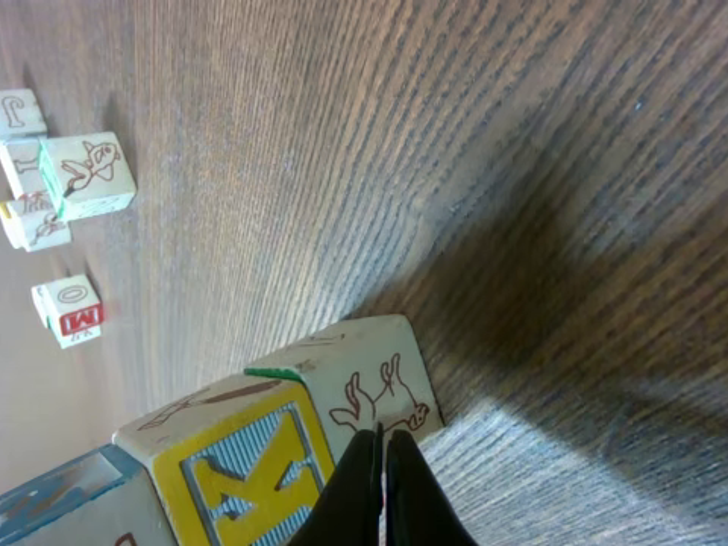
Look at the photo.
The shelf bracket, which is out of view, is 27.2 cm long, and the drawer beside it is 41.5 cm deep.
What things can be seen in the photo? Several toy blocks with letters and drawings on them, a wood-grain surface, and the dark tips of a gripper.
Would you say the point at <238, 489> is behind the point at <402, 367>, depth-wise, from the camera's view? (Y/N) N
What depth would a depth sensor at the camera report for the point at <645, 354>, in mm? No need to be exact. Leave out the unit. 74
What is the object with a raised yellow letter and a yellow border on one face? It is a toy alphabet block.
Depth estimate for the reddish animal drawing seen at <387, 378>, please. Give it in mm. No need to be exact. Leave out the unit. 105
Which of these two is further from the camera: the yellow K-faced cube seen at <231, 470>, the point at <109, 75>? point at <109, 75>
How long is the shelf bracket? The shelf bracket is 27.2 cm long.
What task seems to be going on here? Handling or arranging toy blocks
